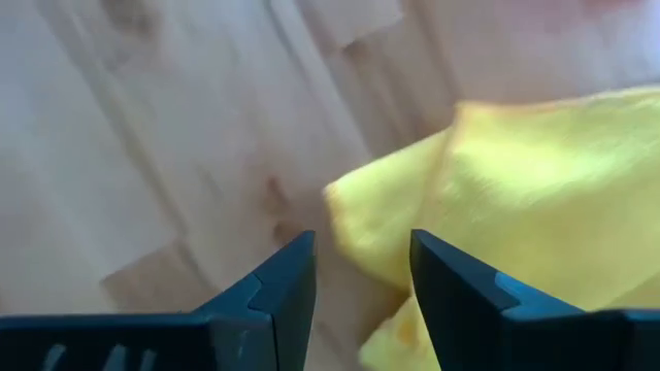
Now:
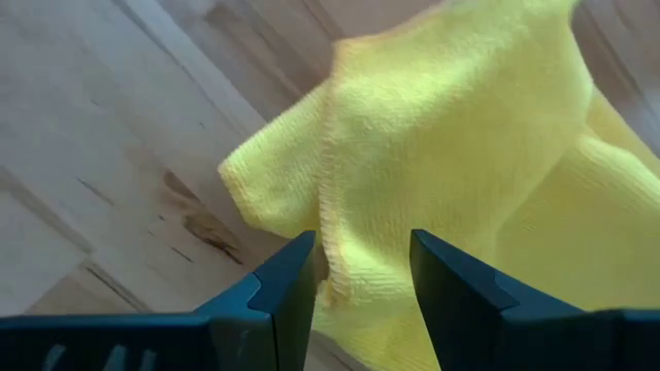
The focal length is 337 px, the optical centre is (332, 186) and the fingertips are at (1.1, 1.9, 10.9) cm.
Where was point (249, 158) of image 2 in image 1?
[354, 188]
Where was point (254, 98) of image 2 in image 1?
[367, 132]
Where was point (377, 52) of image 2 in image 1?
[501, 124]
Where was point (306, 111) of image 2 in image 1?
[417, 159]
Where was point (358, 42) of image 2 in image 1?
[483, 109]
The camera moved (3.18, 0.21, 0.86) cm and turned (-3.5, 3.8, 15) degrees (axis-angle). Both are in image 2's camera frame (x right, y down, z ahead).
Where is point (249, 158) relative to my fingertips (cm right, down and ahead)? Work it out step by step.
Same point in image 1: (354, 188)
Lens distortion: small
Corrected for the turn = (354, 188) rotated by (3.5, -3.8, -15) degrees = (329, 165)
Shift in x = 329 - 249 = 80 px
Pixels from centre = 329 - 332 = -3 px
Depth = (focal length · move right - pixels from centre · move ahead) / shift = (337 · 3.18 - (-3) · 0.86) / 80 = (1071.66 - (-2.58)) / 80 = 1074.24 / 80 = 13.4 cm
Right of the camera = (x - centre x) · depth / focal length = (249 - 332) · 13.4 / 337 = -3.3 cm
Down from the camera = (y - centre y) · depth / focal length = (158 - 186) · 13.4 / 337 = -1.1 cm
Offset = (right, down, depth) - fingertips = (-3.3, -1.1, 13.4) - (1.1, 1.9, 10.9) = (-4.4, -3.0, 2.5) cm
Between the fingers? no
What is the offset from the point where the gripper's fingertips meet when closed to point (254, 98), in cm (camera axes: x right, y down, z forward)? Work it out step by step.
Same point in image 1: (367, 132)
Lens distortion: small
Corrected for the turn = (367, 132) rotated by (3.5, -3.8, -15) degrees = (327, 107)
Shift in x = 327 - 254 = 73 px
Pixels from centre = 327 - 332 = -5 px
Depth = (focal length · move right - pixels from centre · move ahead) / shift = (337 · 3.18 - (-5) · 0.86) / 73 = (1071.66 - (-4.3)) / 73 = 1075.96 / 73 = 14.7 cm
Right of the camera = (x - centre x) · depth / focal length = (254 - 332) · 14.7 / 337 = -3.4 cm
Down from the camera = (y - centre y) · depth / focal length = (98 - 186) · 14.7 / 337 = -3.8 cm
Offset = (right, down, depth) - fingertips = (-3.4, -3.8, 14.7) - (1.1, 1.9, 10.9) = (-4.5, -5.7, 3.8) cm
Between the fingers? no
